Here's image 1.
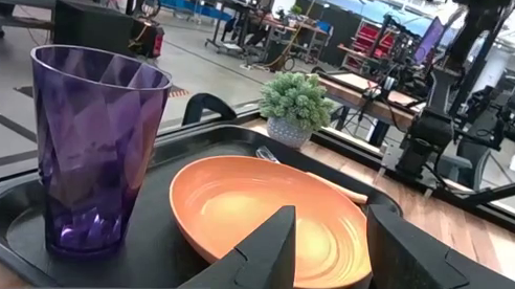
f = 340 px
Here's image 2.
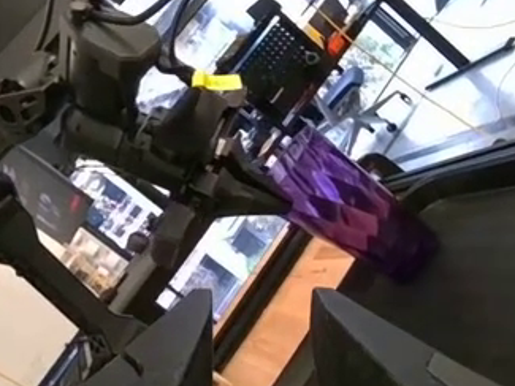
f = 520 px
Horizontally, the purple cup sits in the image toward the right.
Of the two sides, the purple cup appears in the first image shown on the left.
